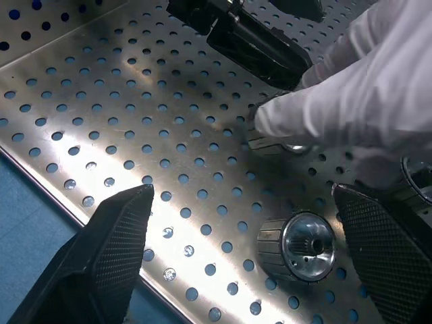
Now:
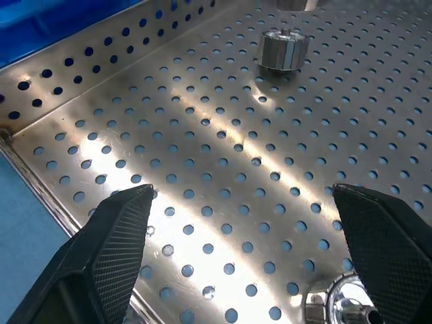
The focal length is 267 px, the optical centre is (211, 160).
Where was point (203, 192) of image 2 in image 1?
[161, 147]
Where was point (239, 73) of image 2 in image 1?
[194, 39]
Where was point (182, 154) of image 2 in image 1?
[140, 112]
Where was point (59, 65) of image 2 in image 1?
[4, 17]
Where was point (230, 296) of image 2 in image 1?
[189, 236]
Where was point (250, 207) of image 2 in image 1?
[205, 159]
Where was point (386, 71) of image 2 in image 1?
[327, 44]
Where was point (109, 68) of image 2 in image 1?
[60, 27]
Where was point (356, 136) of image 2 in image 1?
hidden
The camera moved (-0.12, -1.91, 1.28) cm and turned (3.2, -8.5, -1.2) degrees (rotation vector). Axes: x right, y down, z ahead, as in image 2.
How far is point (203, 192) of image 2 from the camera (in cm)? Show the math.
Match in image 1: (161, 147)
Lens distortion: small
Corrected for the turn = (161, 147) rotated by (-3.2, 8.5, 1.2) degrees = (201, 161)
Parallax in y = 161 - 192 = -31 px
Pixels from centre = 161 - 160 = 1 px
Depth = (focal length × move down - pixels from centre × move ahead) / parallax = (267 × (-1.91) - 1 × 1.28) / (-31) = (-509.97 - 1.28) / (-31) = -511.25 / (-31) = 16.5 cm
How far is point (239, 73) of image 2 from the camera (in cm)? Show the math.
Match in image 1: (194, 39)
Lens distortion: small
Corrected for the turn = (194, 39) rotated by (-3.2, 8.5, 1.2) degrees = (236, 56)
Parallax in y = 56 - 73 = -17 px
Pixels from centre = 56 - 160 = -104 px
Depth = (focal length × move down - pixels from centre × move ahead) / parallax = (267 × (-1.91) - (-104) × 1.28) / (-17) = (-509.97 - (-133.12)) / (-17) = -376.85 / (-17) = 22.2 cm
